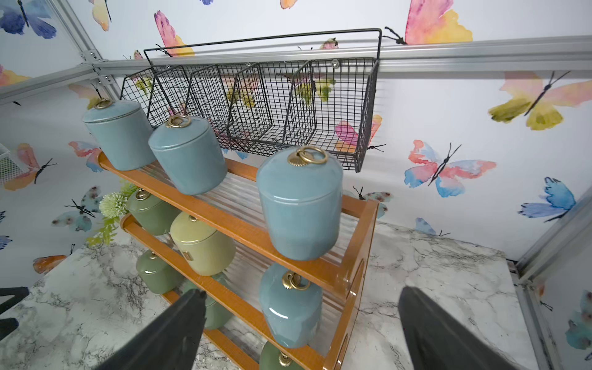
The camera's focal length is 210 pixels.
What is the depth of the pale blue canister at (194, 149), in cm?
25.6
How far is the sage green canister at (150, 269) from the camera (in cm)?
43.8
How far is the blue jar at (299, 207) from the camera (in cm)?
17.4
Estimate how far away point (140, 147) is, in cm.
34.8
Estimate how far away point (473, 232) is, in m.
0.482
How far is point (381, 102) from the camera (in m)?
0.403
